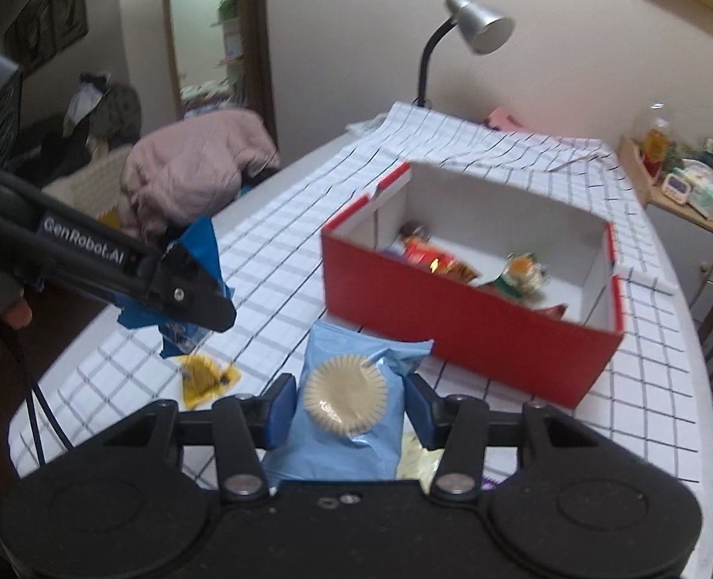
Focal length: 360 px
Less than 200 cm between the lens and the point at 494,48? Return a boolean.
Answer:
True
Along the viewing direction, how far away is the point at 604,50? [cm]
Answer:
69 cm or so.
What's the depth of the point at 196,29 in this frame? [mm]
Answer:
The point at 196,29 sits about 2688 mm away.
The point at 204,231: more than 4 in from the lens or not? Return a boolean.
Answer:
True
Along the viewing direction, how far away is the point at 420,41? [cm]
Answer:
Depth: 93 cm.
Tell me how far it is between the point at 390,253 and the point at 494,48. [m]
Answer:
I get 0.67 m.
